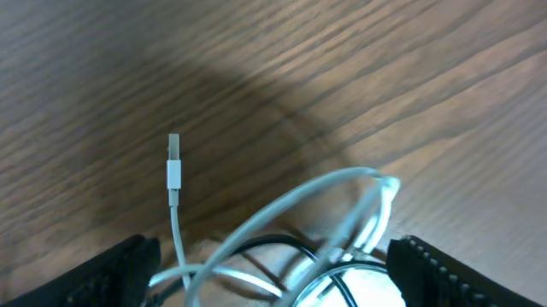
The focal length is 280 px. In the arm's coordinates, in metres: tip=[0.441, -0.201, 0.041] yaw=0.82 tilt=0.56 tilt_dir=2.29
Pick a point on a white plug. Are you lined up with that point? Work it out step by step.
White plug: at (173, 166)
Spot straight below the gripper: (267, 228)
Offset right in the image ≈ -0.048 m
Offset up in the image ≈ 0.031 m
Image right, in the arm's axes = (cos(yaw), sin(yaw)) = (cos(0.82), sin(0.82)) = (0.682, 0.731)
Image up, in the arm's axes = (-sin(yaw), cos(yaw)) = (-0.731, 0.682)
Move = offset right * image right + offset up * image up = -0.048 * (0.682, 0.731) + 0.031 * (-0.731, 0.682) = (-0.055, -0.014) m
Target = tip + move = (0.441, -0.201) + (-0.055, -0.014) = (0.386, -0.215) m
Distance to move = sqrt((-0.055)^2 + (-0.014)^2) = 0.057 m
Lined up (within 0.02 m)? 0.057 >= 0.02, so no
